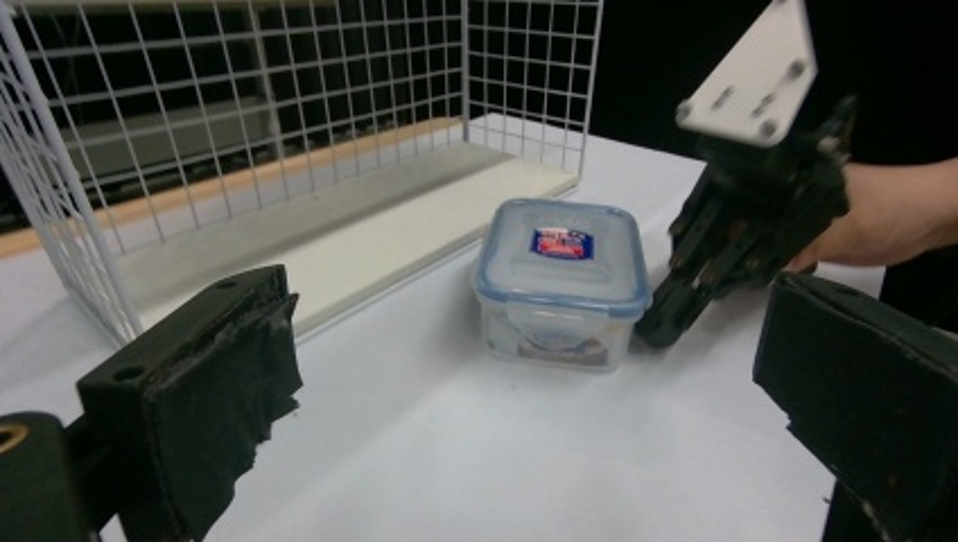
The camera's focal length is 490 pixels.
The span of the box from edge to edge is 9.1 cm.
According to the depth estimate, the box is 26.0 cm from the camera.
